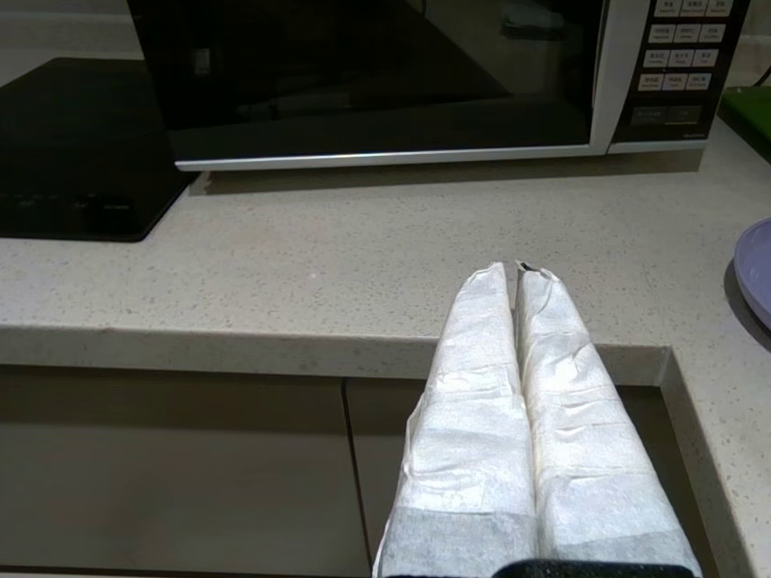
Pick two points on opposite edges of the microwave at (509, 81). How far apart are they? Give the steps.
Actual size ≈ 47.6 cm
Opposite edges: (153, 81), (724, 81)
Size in pixels = 724 − 153 = 571 px
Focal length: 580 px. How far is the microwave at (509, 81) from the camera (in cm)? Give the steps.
Depth = focal length × actual size ÷ size in pixels = 580 × 47.6 ÷ 571 = 48.4 cm
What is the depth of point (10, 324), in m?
0.376
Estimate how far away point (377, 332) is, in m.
0.382
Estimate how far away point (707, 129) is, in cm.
53.5
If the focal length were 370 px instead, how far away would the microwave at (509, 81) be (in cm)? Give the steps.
Depth = focal length × actual size ÷ size in pixels = 370 × 47.6 ÷ 571 = 30.8 cm
